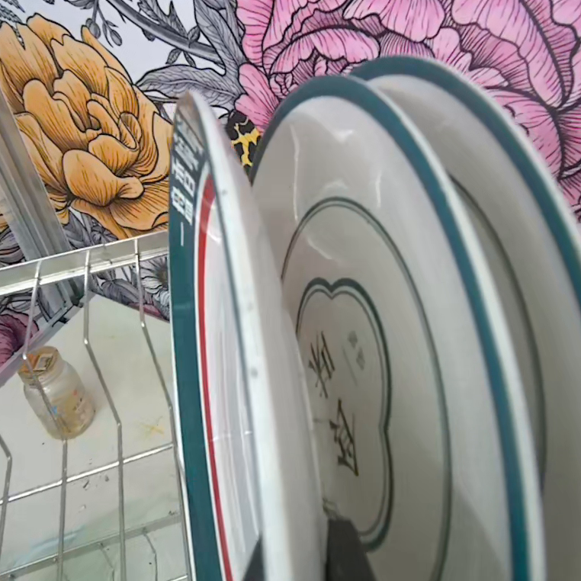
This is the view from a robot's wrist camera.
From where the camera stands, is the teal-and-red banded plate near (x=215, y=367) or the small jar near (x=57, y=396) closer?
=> The teal-and-red banded plate.
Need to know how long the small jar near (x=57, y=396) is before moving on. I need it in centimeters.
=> Approximately 9.8 centimetres.
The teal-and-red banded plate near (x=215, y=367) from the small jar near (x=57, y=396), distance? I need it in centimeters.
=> Approximately 39.0 centimetres.
